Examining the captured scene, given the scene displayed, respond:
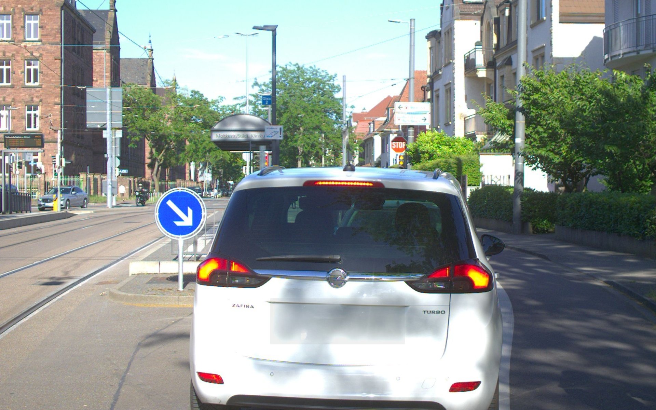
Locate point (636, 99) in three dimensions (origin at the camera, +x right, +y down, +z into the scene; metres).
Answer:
(7.45, -2.42, 28.09)

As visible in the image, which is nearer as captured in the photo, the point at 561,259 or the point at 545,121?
the point at 561,259

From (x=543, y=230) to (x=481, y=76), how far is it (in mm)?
33607

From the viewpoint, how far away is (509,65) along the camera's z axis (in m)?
60.8

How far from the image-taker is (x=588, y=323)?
13.6 metres

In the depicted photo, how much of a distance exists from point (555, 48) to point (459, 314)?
46118 millimetres

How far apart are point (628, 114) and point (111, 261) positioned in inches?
522

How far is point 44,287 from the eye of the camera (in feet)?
56.8

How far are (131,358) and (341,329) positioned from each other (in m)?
4.35

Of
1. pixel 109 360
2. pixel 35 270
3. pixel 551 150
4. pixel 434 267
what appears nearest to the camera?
pixel 434 267

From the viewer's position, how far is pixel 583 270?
22.0 m

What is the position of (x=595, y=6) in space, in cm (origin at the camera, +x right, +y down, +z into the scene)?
(1141, -818, 4965)

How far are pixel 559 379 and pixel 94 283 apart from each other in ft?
32.8

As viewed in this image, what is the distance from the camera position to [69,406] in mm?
8061

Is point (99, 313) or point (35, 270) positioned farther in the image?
point (35, 270)

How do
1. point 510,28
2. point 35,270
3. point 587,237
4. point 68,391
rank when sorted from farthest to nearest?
point 510,28
point 587,237
point 35,270
point 68,391

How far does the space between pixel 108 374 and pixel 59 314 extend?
4349 millimetres

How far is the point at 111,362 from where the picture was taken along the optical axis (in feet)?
32.7

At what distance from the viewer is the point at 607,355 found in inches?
439

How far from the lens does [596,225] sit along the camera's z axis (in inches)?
1115

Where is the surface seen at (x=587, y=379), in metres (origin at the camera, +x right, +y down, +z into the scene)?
(2.15, 1.46, 9.63)

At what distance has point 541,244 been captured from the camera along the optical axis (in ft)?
96.3

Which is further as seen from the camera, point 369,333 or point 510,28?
point 510,28
